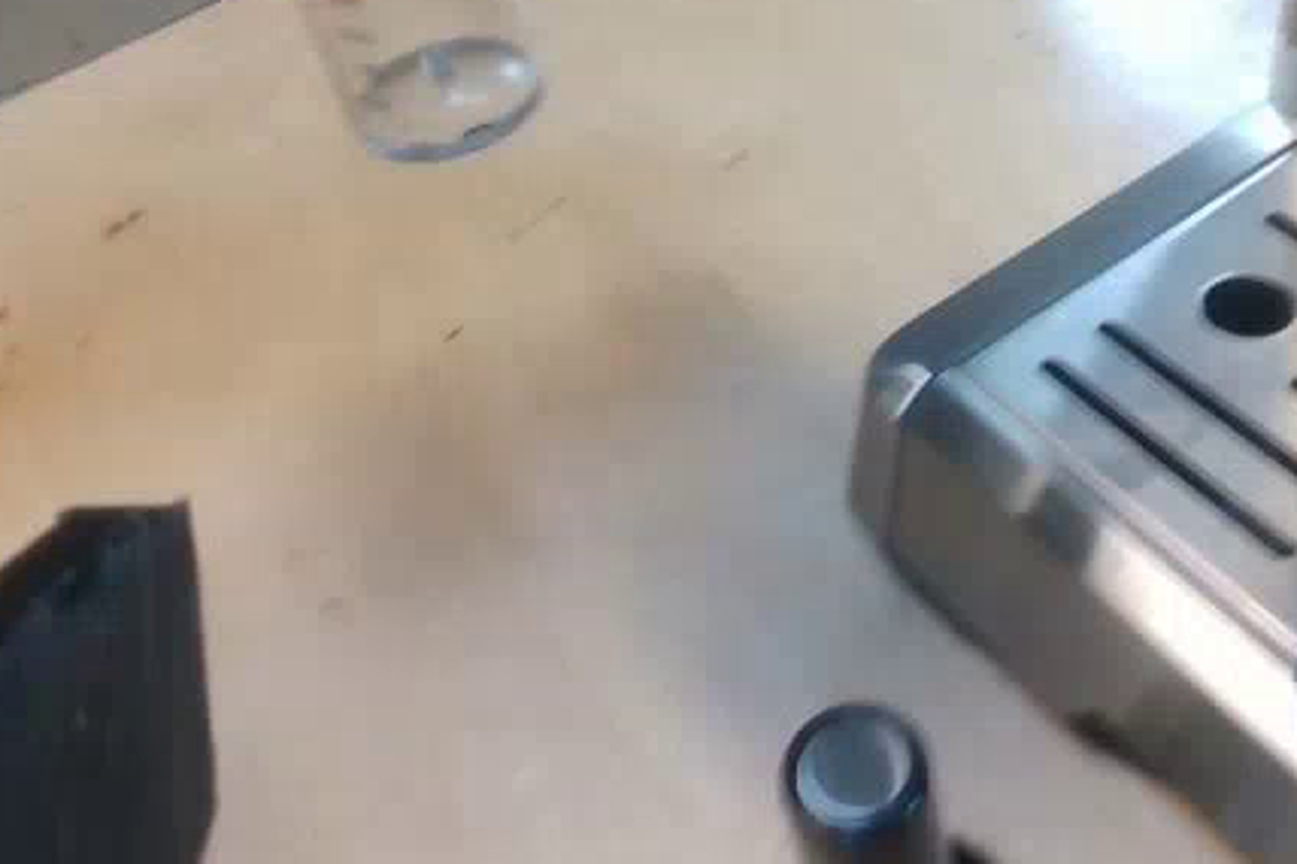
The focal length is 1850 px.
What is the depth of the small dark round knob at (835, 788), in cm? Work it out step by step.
Physical size ≈ 2.4 cm
Edges: (783, 788), (931, 788)
Size in the image = 931 - 783 = 148 px
Depth = focal length * physical size / size in the image = 1850 * 2.4 / 148 = 30.0 cm
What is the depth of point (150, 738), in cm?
9.8
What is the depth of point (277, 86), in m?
0.616
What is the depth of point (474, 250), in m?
0.530
